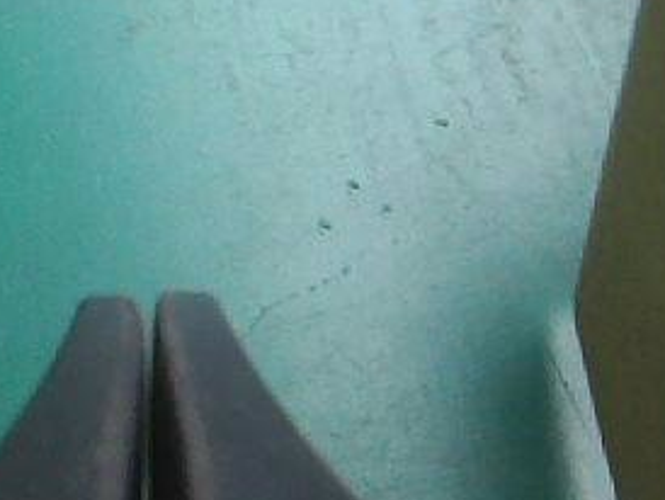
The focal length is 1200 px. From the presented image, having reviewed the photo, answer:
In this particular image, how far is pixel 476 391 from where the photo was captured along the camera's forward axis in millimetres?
316

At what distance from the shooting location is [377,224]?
326 mm

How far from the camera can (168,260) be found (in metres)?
0.32

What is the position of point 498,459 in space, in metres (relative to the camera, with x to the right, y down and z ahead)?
(0.039, 0.050, 0.313)

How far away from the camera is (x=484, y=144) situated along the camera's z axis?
33.1cm

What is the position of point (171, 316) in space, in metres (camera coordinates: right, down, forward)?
(-0.015, 0.006, 0.111)

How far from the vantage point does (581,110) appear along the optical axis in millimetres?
332

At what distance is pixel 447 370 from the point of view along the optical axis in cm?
31.8

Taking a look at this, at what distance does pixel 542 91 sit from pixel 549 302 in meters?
0.06

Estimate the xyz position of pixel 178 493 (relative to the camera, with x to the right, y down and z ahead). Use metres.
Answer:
(-0.011, 0.017, 0.090)

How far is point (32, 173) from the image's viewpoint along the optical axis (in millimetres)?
328

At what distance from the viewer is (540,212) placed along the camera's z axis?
32.7cm

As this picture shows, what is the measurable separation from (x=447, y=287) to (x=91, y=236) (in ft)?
0.31

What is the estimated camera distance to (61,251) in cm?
32.4

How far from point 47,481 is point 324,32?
266mm

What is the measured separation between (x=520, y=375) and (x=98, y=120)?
0.424ft

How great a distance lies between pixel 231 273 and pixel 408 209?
5.0 cm

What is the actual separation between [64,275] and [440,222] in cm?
10.1
